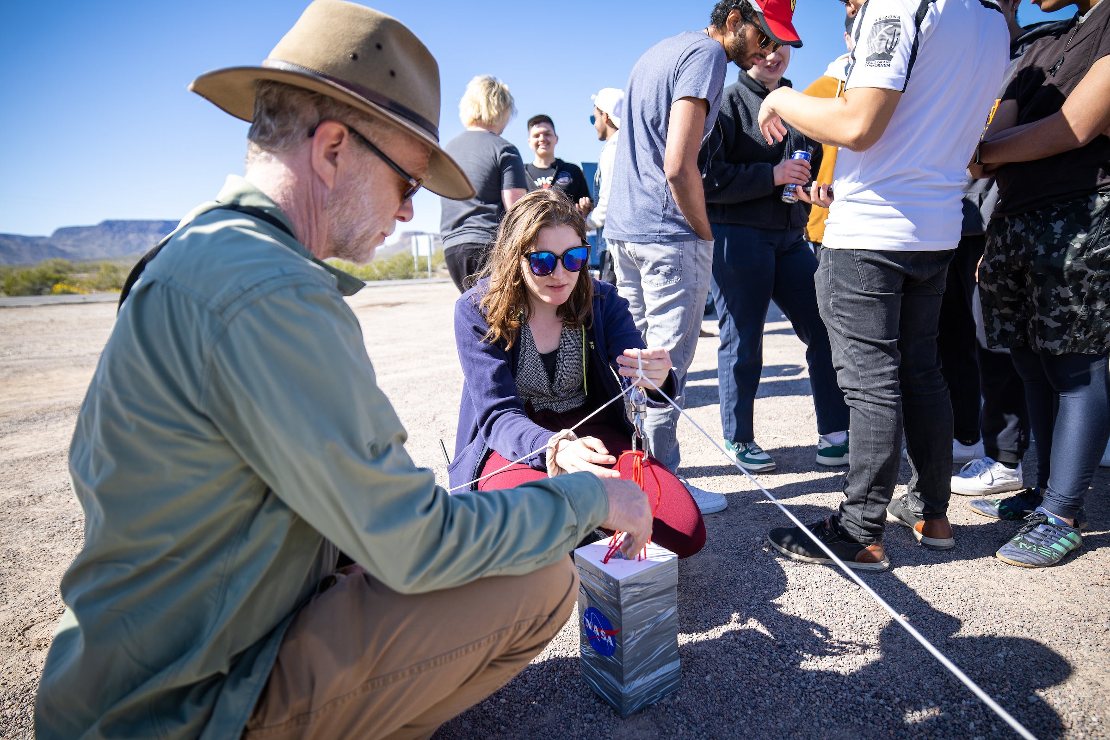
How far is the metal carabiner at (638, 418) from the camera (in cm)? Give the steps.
Endpoints: (642, 387), (643, 460)
Real size ~ 23.9 cm
Size in the image = sqrt((643 - 642)**2 + (460 - 387)**2) = 73 px
Focal length ~ 610 px
Distance = focal length * real size / size in the image = 610 * 23.9 / 73 = 199.7 cm
